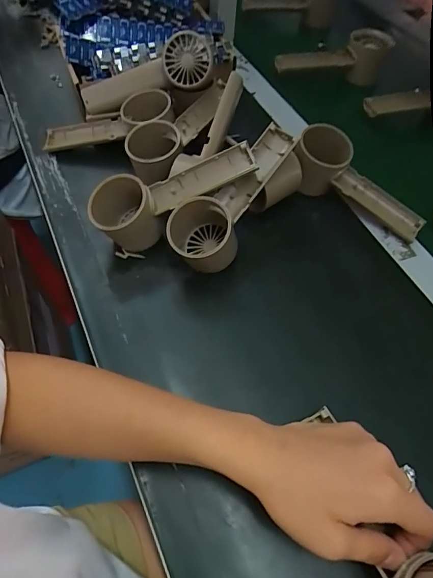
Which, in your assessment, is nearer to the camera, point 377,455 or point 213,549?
point 377,455

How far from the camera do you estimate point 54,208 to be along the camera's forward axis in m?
0.43

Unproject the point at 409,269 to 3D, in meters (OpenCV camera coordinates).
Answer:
(0.197, -0.020, 0.414)

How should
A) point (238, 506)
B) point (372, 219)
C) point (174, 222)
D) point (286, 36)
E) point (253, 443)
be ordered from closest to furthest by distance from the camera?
point (253, 443), point (238, 506), point (174, 222), point (372, 219), point (286, 36)

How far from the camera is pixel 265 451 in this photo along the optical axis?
0.25 metres

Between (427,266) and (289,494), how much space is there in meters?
0.28

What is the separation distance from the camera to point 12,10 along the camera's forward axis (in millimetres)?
732

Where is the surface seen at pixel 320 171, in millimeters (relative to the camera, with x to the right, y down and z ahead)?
(108, -122, 418)

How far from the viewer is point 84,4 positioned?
1.607ft

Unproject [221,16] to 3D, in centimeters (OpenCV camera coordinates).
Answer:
(0.7, -38.3, 56.8)

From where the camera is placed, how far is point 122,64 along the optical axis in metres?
0.49

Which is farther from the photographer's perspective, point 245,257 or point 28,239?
point 28,239

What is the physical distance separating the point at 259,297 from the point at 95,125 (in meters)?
0.30

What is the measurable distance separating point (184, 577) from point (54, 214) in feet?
1.15

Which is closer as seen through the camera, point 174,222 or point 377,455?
point 377,455

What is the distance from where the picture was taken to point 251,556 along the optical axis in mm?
271

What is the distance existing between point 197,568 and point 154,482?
62 millimetres

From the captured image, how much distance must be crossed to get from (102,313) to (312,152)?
0.26 meters

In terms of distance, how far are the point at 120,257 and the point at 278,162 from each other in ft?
0.59

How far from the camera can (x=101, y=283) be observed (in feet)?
1.26

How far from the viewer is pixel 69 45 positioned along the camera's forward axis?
19.83 inches

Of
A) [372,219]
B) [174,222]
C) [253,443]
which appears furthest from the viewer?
[372,219]

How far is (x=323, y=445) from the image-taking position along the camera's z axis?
25.3 cm
